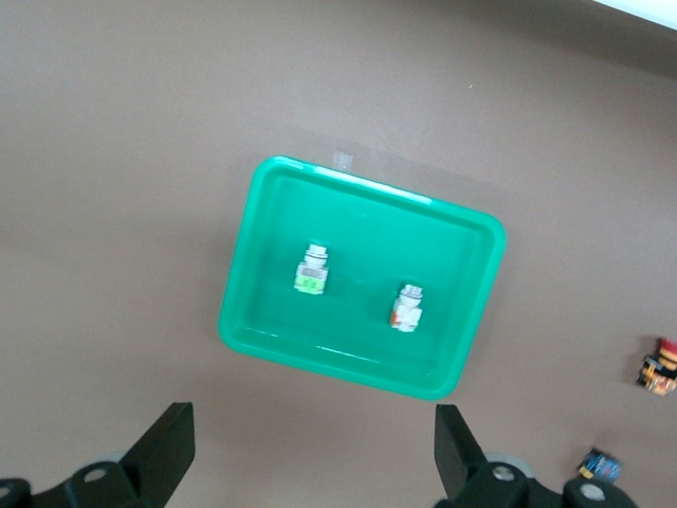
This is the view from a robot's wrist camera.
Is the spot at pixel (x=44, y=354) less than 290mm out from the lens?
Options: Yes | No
No
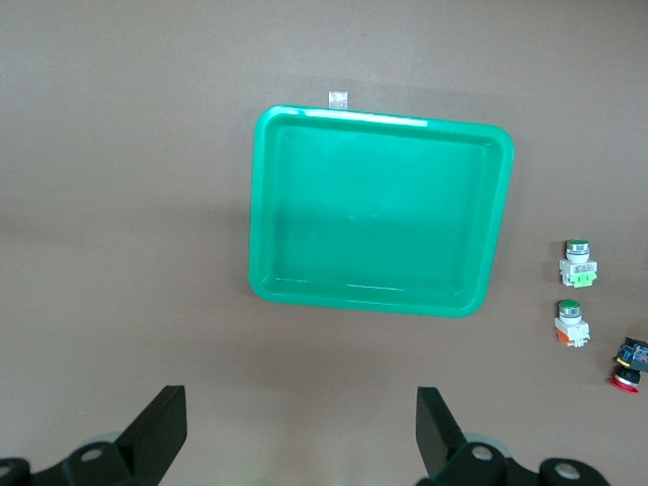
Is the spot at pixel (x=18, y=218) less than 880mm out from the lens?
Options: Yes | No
Yes
